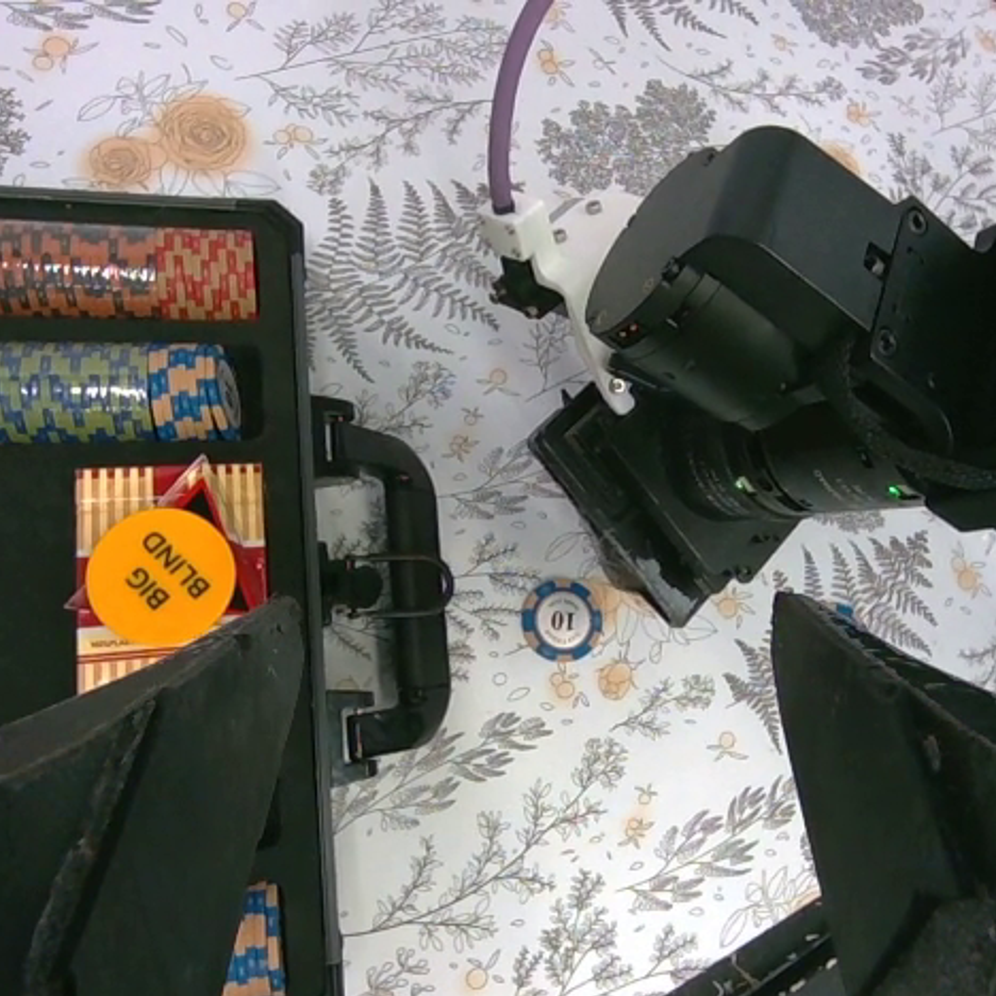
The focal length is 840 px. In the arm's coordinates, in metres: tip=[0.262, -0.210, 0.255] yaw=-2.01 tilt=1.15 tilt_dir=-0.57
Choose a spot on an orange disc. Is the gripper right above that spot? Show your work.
Orange disc: at (160, 569)
Going straight down, the gripper lands at: (399, 694)
Offset right in the image ≈ -0.090 m
Offset up in the image ≈ 0.039 m
Image right, in the arm's axes = (cos(yaw), sin(yaw)) = (cos(-2.01), sin(-2.01)) = (-0.425, -0.905)
Image up, in the arm's axes = (-sin(yaw), cos(yaw)) = (0.905, -0.425)
Move = offset right × image right + offset up × image up = -0.090 × (-0.425, -0.905) + 0.039 × (0.905, -0.425) = (0.074, 0.065) m
Goal = tip + move = (0.262, -0.210) + (0.074, 0.065) = (0.336, -0.145) m
Distance to move = √(0.074² + 0.065²) = 0.098 m
Lined up (within 0.02 m)? 0.098 ≥ 0.02, so no
